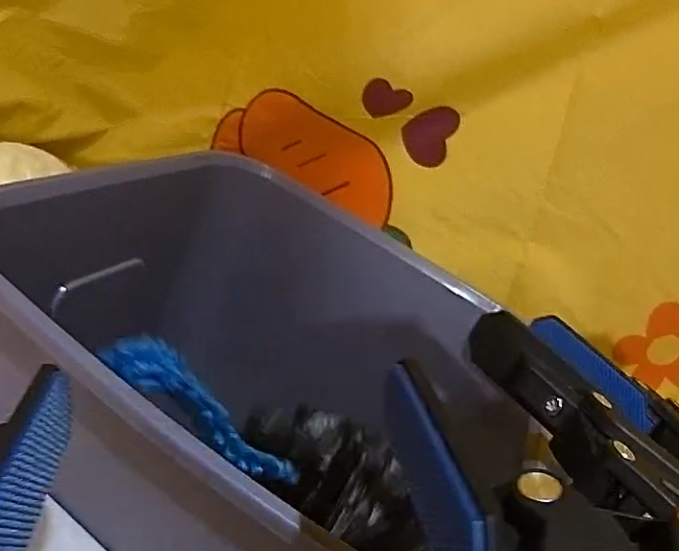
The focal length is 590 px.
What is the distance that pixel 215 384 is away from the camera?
1.340ft

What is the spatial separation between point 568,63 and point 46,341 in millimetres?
371

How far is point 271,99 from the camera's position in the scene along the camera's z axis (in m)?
0.427

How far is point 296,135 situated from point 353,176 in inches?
2.39

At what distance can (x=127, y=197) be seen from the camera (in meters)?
0.277

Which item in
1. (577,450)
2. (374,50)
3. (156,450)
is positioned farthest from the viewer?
(374,50)

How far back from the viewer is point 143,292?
0.339m

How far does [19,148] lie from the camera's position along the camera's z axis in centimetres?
33.6

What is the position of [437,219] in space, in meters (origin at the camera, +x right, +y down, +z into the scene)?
(0.078, -0.043, 0.459)

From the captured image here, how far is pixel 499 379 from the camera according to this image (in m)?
0.171

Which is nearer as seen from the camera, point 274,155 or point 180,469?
point 180,469

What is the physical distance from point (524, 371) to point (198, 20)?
411 mm

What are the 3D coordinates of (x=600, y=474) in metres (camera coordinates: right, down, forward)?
(0.059, 0.044, 0.116)

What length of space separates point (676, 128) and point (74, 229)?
0.388 m

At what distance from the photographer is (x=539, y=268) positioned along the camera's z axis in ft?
1.434

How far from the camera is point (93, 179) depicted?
0.818ft

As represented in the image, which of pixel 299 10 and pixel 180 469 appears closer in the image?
pixel 180 469

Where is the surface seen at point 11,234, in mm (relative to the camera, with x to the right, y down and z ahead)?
(-132, -15, 210)

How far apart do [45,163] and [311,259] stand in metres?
0.184

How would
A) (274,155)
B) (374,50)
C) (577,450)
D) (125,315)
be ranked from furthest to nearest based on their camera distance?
(274,155) → (374,50) → (125,315) → (577,450)

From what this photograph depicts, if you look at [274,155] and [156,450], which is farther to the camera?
[274,155]

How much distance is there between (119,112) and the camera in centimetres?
49.2

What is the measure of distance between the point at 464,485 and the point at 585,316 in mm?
389
